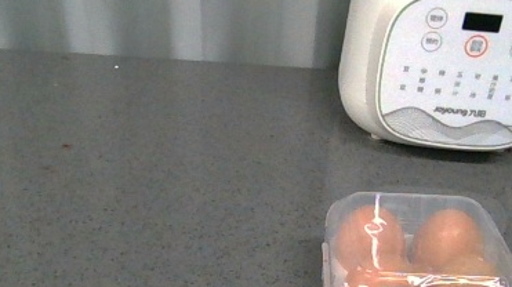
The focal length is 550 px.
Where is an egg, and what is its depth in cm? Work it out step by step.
Position in the image: (450, 236)
Endpoints: (411, 249), (478, 227)
Size in pixels = sqrt((478 - 411)**2 + (249 - 227)**2) = 71 px
True size ~ 4.0 cm
Distance from the camera = focal length * true size / size in pixels = 550 * 4.0 / 71 = 31.0 cm
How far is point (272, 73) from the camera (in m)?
0.73
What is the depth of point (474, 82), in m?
0.48
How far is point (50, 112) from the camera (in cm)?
58.7
